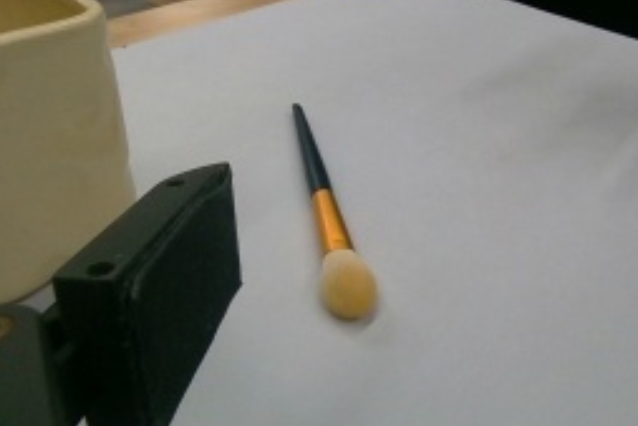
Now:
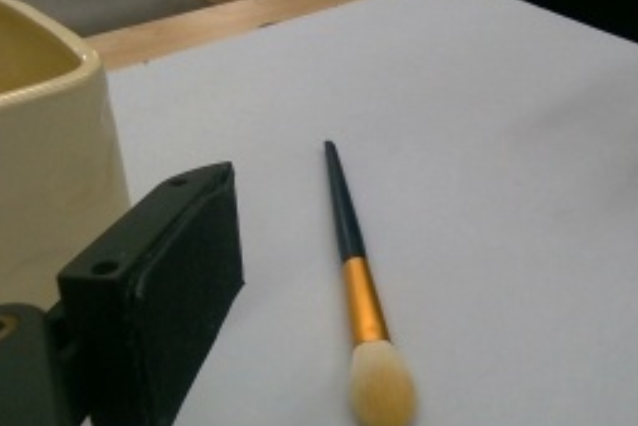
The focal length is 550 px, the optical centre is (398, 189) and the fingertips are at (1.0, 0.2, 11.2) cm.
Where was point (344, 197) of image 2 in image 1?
[311, 146]
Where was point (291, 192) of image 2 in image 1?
[264, 146]
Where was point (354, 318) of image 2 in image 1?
[323, 234]
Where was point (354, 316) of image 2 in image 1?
[322, 233]
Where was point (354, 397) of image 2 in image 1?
[324, 290]
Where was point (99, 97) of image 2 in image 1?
[102, 37]
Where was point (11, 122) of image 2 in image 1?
[34, 50]
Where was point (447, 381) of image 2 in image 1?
[405, 282]
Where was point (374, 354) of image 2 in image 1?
[340, 258]
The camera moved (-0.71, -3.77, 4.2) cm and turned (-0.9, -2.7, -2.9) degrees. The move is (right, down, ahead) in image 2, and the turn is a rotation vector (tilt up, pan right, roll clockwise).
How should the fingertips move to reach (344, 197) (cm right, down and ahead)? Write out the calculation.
Match in image 1: (311, 146)
Lens distortion: small
Without the rotation = (311, 146) rotated by (0.9, 2.7, 2.9) degrees = (340, 134)
Shift in y = 134 - 197 = -63 px
Pixels from centre = 134 - 189 = -55 px
Depth = (focal length * move down - pixels from centre * move ahead) / shift = (550 * (-3.77) - (-55) * 4.2) / (-63) = (-2073.5 - (-231)) / (-63) = -1842.5 / (-63) = 29.2 cm
Right of the camera = (x - centre x) * depth / focal length = (344 - 398) * 29.2 / 550 = -2.9 cm
Down from the camera = (y - centre y) * depth / focal length = (197 - 189) * 29.2 / 550 = 0.4 cm
From the fingertips = (right, down, depth) - fingertips = (-2.9, 0.4, 29.2) - (1.0, 0.2, 11.2) = (-3.9, 0.2, 18.0) cm
Would closing now pinch that exact spot? no
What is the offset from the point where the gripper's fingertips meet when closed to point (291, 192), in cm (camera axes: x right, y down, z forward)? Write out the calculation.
Match in image 1: (264, 146)
Lens distortion: small
Without the rotation = (264, 146) rotated by (0.9, 2.7, 2.9) degrees = (294, 132)
Shift in y = 132 - 192 = -60 px
Pixels from centre = 132 - 189 = -57 px
Depth = (focal length * move down - pixels from centre * move ahead) / shift = (550 * (-3.77) - (-57) * 4.2) / (-60) = (-2073.5 - (-239.4)) / (-60) = -1834.1 / (-60) = 30.6 cm
Right of the camera = (x - centre x) * depth / focal length = (291 - 398) * 30.6 / 550 = -6.0 cm
Down from the camera = (y - centre y) * depth / focal length = (192 - 189) * 30.6 / 550 = 0.2 cm
From the fingertips = (right, down, depth) - fingertips = (-6.0, 0.2, 30.6) - (1.0, 0.2, 11.2) = (-7.0, 0.0, 19.4) cm
Would closing now pinch that exact spot? no
